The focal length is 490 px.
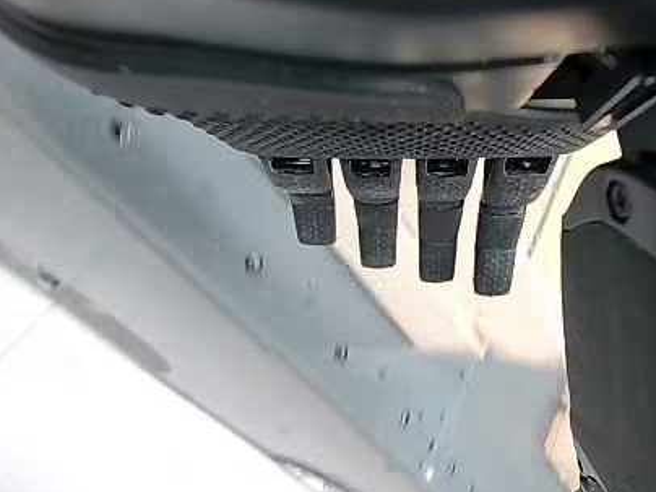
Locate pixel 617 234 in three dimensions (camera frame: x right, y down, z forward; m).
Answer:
(0.043, -0.002, 0.068)

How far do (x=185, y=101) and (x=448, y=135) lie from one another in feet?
0.134

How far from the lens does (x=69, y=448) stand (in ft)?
1.963

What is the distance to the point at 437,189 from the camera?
11.8 centimetres

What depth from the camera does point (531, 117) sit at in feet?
0.237

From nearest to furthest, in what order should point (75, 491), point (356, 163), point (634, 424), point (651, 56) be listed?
point (651, 56), point (634, 424), point (356, 163), point (75, 491)

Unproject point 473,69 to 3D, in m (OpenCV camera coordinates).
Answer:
(0.017, -0.020, 0.057)

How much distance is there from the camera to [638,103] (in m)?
0.058

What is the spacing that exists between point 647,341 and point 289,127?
0.218 feet

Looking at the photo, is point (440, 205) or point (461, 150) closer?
point (461, 150)

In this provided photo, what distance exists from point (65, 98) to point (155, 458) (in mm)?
543

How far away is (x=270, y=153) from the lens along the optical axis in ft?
0.329

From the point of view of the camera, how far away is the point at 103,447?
24.31 inches

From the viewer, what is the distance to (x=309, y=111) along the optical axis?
0.071 metres

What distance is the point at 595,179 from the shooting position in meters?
0.073

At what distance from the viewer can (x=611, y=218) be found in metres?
0.070

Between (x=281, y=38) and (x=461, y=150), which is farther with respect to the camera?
(x=461, y=150)

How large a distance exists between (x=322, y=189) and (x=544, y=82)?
7.9 centimetres

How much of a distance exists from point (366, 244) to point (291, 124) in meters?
0.078

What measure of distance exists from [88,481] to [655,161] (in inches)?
27.48

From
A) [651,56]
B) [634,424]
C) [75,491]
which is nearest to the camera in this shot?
[651,56]

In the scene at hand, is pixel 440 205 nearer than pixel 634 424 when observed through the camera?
No

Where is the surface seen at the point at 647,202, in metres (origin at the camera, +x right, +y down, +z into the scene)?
(0.042, -0.006, 0.061)
